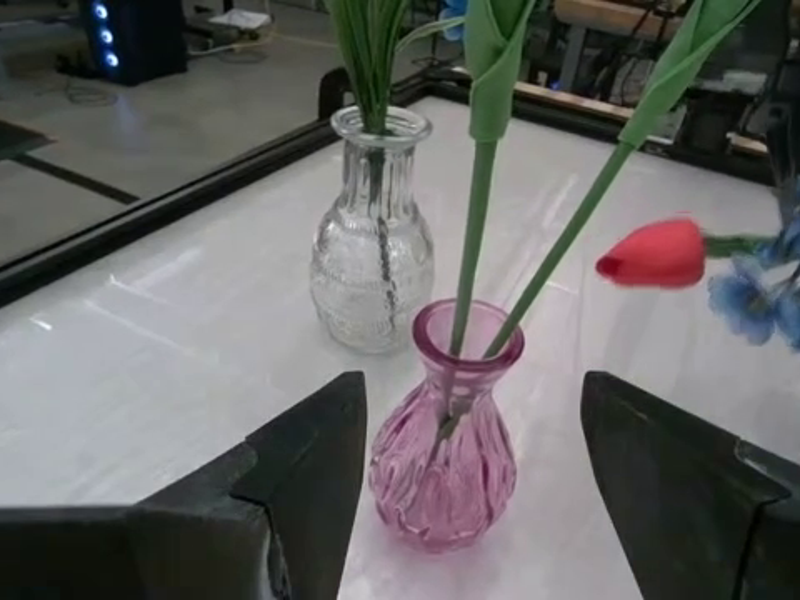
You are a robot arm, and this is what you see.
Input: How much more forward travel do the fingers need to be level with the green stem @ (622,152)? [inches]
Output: That'd be 2.1 in.
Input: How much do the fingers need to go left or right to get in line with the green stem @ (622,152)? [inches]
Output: Something like 1.7 in right.
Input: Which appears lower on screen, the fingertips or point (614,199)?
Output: The fingertips are lower in the picture.
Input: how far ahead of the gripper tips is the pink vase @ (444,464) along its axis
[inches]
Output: Approximately 2.8 in.
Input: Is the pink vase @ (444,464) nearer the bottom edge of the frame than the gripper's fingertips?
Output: Yes.
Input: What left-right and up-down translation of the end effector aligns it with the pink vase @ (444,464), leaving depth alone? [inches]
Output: Correction is 0.1 in left and 2.6 in down.
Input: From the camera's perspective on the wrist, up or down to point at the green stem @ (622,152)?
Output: Shift up.
